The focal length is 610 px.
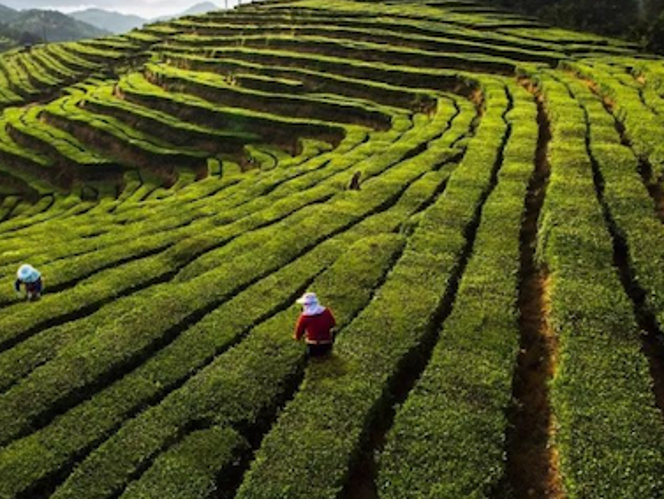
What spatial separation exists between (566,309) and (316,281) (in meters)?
6.09

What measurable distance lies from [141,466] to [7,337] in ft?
20.9

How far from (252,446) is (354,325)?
3832 mm

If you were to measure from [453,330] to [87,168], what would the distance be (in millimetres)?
33853

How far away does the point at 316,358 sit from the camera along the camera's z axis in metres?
12.8

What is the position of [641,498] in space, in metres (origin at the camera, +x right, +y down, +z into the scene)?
(4.41, 3.56, 9.19)

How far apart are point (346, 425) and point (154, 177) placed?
31169 mm

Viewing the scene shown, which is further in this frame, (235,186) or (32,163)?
(32,163)

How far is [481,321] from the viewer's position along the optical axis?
13799mm

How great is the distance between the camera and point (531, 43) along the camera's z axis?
47.3 meters

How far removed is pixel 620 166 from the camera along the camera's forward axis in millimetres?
21387

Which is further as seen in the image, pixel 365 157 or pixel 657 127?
pixel 365 157

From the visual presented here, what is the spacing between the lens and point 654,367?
12.7m

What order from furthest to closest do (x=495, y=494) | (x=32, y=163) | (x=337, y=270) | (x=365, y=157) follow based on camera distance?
(x=32, y=163) > (x=365, y=157) > (x=337, y=270) > (x=495, y=494)

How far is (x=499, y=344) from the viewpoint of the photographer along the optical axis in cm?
1305

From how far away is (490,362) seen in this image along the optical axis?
12.5 meters

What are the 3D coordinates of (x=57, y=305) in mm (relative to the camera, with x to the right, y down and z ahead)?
(-7419, 1523, 15795)

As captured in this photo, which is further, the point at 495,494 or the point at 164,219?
the point at 164,219

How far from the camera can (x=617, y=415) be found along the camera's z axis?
10691mm

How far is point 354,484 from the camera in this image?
10269 millimetres

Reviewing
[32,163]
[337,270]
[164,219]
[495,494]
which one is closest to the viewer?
[495,494]

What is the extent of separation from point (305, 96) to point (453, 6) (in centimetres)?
4264

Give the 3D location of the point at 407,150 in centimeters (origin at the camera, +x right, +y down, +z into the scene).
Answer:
(341, -453, 2805)
